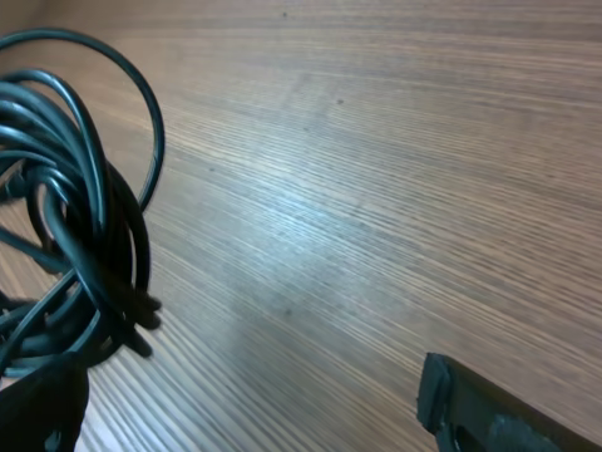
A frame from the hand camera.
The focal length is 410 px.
**Between the spot at pixel (506, 201) and the spot at pixel (272, 59), which is at greater depth?**
spot at pixel (272, 59)

**Between the spot at pixel (319, 293) and the spot at pixel (601, 398), which is at greater depth?**
spot at pixel (319, 293)

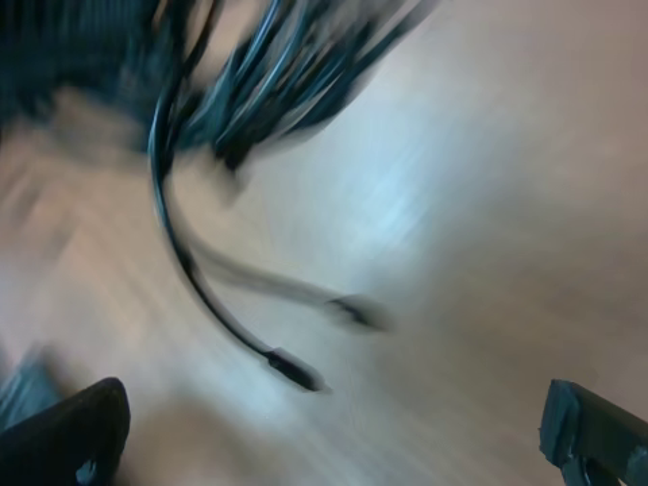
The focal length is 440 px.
**Between the spot at pixel (623, 326) and the spot at pixel (558, 97), which is at greater depth?**
spot at pixel (558, 97)

